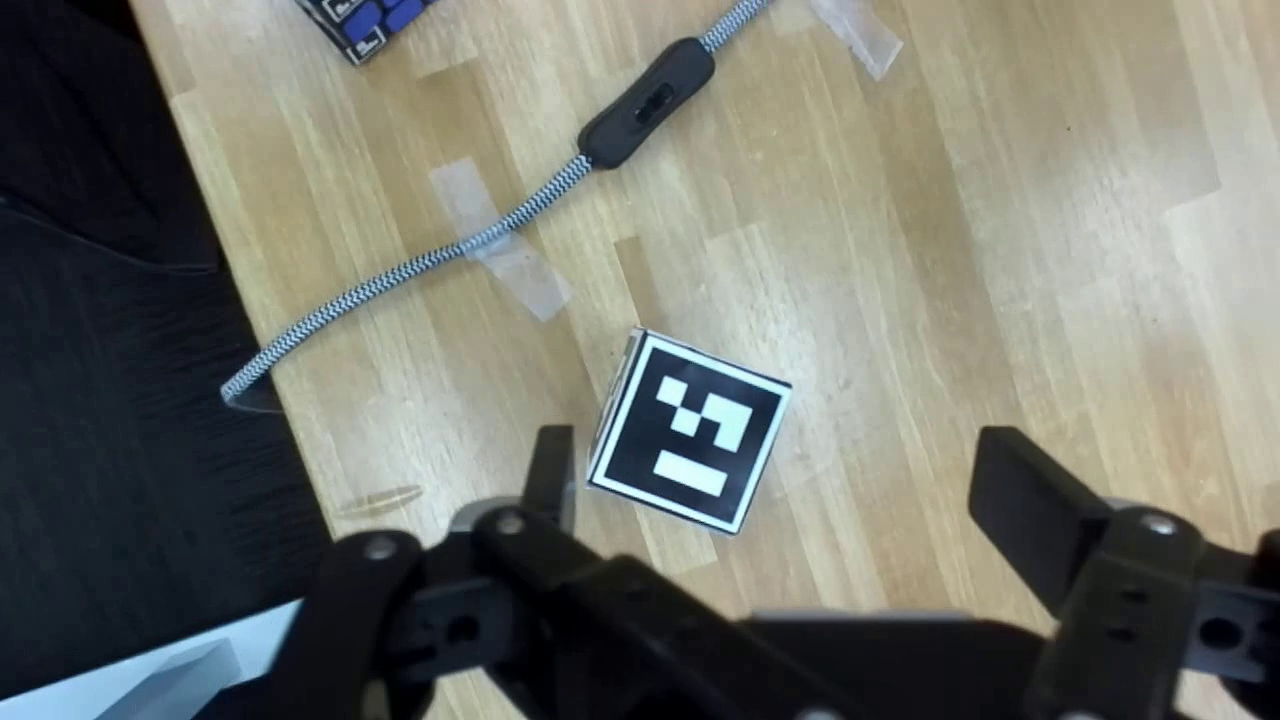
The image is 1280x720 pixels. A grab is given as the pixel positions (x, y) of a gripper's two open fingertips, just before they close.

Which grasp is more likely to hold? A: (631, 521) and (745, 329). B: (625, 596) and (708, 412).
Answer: A

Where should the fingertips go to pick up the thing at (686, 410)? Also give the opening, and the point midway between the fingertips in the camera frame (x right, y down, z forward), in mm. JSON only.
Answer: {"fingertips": [[583, 387], [776, 459]], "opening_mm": 82, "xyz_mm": [16, 24, 289]}

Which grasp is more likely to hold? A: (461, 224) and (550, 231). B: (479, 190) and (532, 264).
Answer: B

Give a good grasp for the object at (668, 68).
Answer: [[481, 198], [525, 259]]

